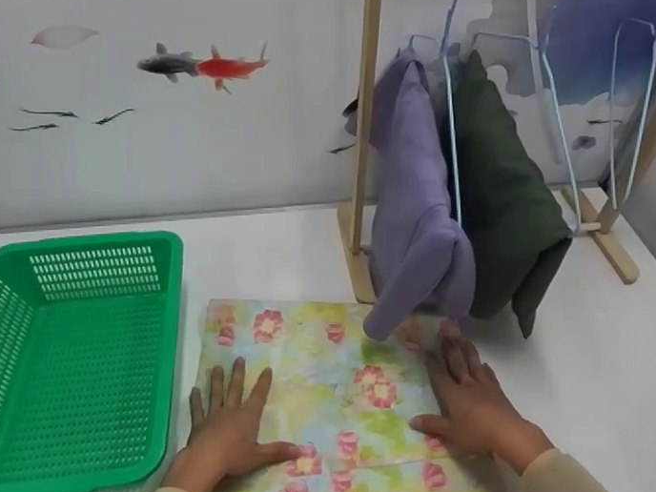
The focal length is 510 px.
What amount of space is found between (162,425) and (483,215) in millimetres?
463

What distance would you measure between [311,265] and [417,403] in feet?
0.911

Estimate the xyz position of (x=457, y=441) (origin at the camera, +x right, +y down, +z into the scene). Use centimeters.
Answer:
(14.7, 22.2, 58.3)

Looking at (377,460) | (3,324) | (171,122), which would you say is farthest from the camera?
(171,122)

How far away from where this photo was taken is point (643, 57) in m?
0.826

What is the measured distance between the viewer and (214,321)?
2.383ft

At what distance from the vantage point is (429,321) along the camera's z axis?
0.726 metres

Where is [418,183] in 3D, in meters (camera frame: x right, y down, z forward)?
(0.108, -0.075, 0.606)

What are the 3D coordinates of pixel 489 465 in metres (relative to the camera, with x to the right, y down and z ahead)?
(0.188, 0.255, 0.598)

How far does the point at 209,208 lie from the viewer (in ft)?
3.093

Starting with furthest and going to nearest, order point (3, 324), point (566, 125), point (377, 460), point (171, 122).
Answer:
point (566, 125)
point (171, 122)
point (3, 324)
point (377, 460)

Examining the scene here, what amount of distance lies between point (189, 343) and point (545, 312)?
533mm

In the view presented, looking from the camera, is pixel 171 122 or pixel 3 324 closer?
pixel 3 324

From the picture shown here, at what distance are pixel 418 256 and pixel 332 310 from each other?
0.224 m

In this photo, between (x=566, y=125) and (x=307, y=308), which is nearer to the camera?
(x=307, y=308)

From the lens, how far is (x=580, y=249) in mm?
859

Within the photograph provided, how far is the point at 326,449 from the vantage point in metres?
0.614

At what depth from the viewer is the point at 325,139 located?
85.6 cm

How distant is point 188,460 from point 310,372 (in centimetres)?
21.8

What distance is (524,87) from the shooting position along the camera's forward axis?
2.770 ft

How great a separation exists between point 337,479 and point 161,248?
0.385 m

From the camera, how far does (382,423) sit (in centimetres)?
63.4
